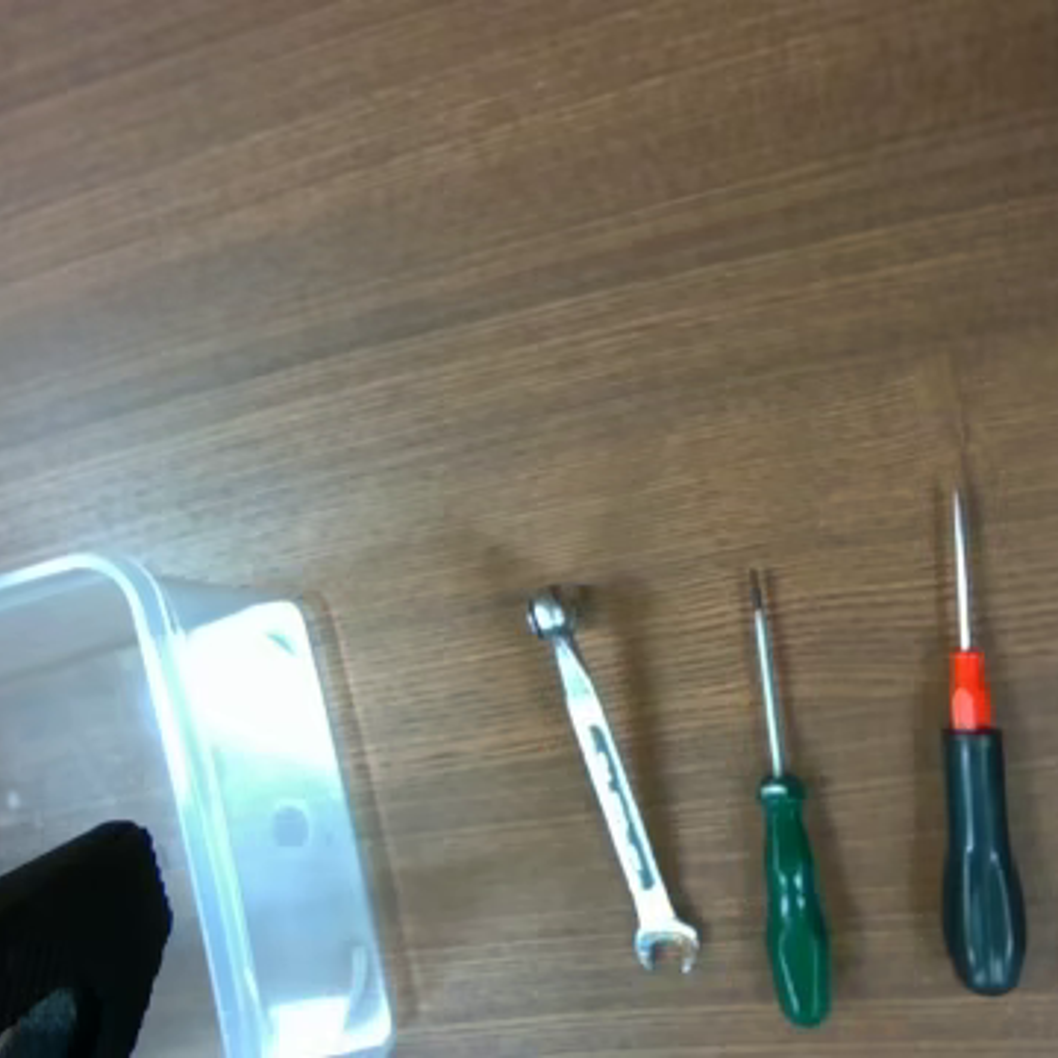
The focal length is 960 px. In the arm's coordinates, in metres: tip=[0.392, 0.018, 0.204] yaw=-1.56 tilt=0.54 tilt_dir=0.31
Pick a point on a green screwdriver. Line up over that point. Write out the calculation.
Green screwdriver: at (797, 924)
Spot straight below the gripper: (739, 689)
Error right in the picture ≈ 0.018 m
Error up in the picture ≈ -0.068 m
Picture right, in the arm's axes = (cos(yaw), sin(yaw)) = (cos(-1.56), sin(-1.56)) = (0.011, -1.000)
Picture up, in the arm's axes = (-sin(yaw), cos(yaw)) = (1.000, 0.011)
Move = error right × picture right + error up × picture up = 0.018 × (0.011, -1.000) + (-0.068) × (1.000, 0.011) = (-0.068, -0.019) m
Goal = tip + move = (0.392, 0.018) + (-0.068, -0.019) = (0.324, -0.001) m
Length of the move = √((-0.068)² + (-0.019)²) = 0.071 m
Lined up to begin with (within 0.02 m)? 0.071 ≥ 0.02, so no
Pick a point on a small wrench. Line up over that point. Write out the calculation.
Small wrench: at (668, 930)
Spot straight below the gripper: (739, 689)
Error right in the picture ≈ -0.022 m
Error up in the picture ≈ -0.076 m
Picture right, in the arm's axes = (cos(yaw), sin(yaw)) = (cos(-1.56), sin(-1.56)) = (0.011, -1.000)
Picture up, in the arm's axes = (-sin(yaw), cos(yaw)) = (1.000, 0.011)
Move = error right × picture right + error up × picture up = -0.022 × (0.011, -1.000) + (-0.076) × (1.000, 0.011) = (-0.076, 0.021) m
Goal = tip + move = (0.392, 0.018) + (-0.076, 0.021) = (0.316, 0.039) m
Length of the move = √((-0.076)² + 0.021²) = 0.079 m
Lined up to begin with (within 0.02 m)? 0.079 ≥ 0.02, so no
